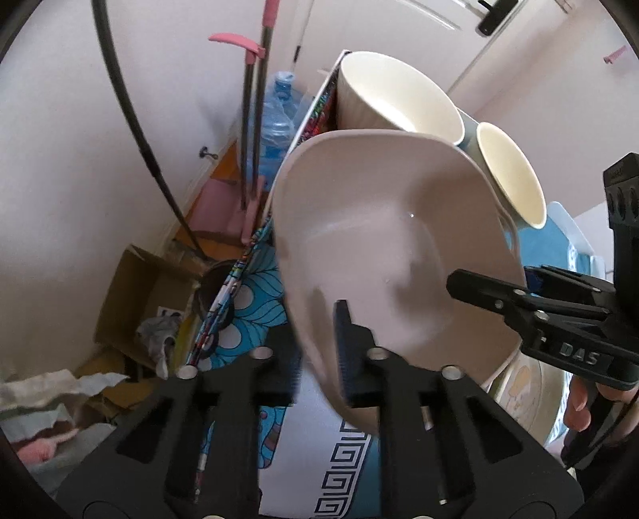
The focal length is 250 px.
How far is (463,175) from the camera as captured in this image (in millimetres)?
144

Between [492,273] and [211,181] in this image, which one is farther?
[211,181]

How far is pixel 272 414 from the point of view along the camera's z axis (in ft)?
0.420

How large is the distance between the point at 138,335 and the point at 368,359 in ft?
3.134

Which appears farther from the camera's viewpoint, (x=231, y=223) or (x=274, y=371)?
(x=231, y=223)

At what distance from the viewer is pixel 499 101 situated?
27.81 inches

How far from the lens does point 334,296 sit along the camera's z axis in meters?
0.156

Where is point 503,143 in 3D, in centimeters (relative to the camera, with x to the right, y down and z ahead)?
(20.0, -11.5, 18.4)

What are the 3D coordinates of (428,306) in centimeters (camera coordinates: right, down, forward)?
(8.6, 4.3, 17.1)

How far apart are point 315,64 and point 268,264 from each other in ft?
3.895

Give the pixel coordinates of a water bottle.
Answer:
[276,116]

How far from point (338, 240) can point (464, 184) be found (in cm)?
10.2

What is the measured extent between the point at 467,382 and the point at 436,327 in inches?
4.68

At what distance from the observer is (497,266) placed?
0.457 ft

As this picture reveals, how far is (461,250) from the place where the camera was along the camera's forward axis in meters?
0.164

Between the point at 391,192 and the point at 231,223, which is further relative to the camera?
the point at 231,223

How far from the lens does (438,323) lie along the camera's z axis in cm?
16.7

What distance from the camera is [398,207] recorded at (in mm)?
179

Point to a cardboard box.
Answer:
[136, 300]
